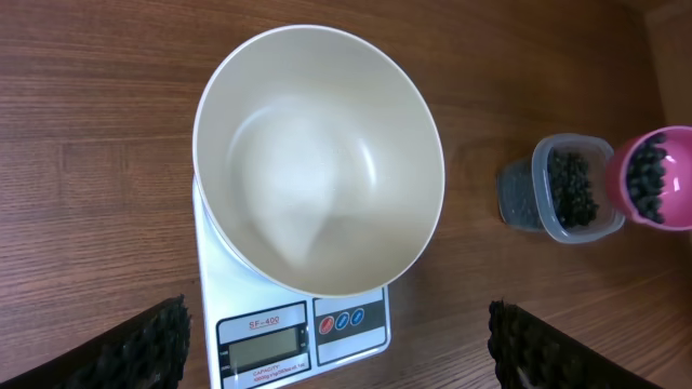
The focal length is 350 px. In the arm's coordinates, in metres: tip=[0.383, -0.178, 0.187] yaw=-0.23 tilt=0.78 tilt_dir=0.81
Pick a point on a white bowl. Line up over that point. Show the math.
White bowl: pixel (325, 162)
Spot straight below the gripper: (233, 283)
Gap right in the image ~ 0.061 m
Gap up in the image ~ 0.093 m
Image right, in the arm's axes = (cos(yaw), sin(yaw)) = (cos(-0.23), sin(-0.23)) = (0.974, -0.228)
Image up, in the arm's axes = (-sin(yaw), cos(yaw)) = (0.228, 0.974)
Move = gap right * image right + gap up * image up = 0.061 * (0.974, -0.228) + 0.093 * (0.228, 0.974) = (0.081, 0.077) m
Goal = tip + move = (0.383, -0.178) + (0.081, 0.077) = (0.464, -0.101) m
Distance to move = sqrt(0.081**2 + 0.077**2) = 0.112 m
Lined up before the move (within 0.02 m)? 0.112 >= 0.02, so no
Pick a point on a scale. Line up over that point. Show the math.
Scale: pixel (357, 325)
Spot straight below the gripper: (233, 283)
Gap right in the image ~ 0.105 m
Gap up in the image ~ -0.037 m
Image right, in the arm's axes = (cos(yaw), sin(yaw)) = (cos(-0.23), sin(-0.23)) = (0.974, -0.228)
Image up, in the arm's axes = (-sin(yaw), cos(yaw)) = (0.228, 0.974)
Move = gap right * image right + gap up * image up = 0.105 * (0.974, -0.228) + (-0.037) * (0.228, 0.974) = (0.094, -0.060) m
Goal = tip + move = (0.383, -0.178) + (0.094, -0.060) = (0.477, -0.238) m
Distance to move = sqrt(0.094**2 + (-0.060)**2) = 0.112 m
Lined up before the move (within 0.02 m)? 0.112 >= 0.02, so no
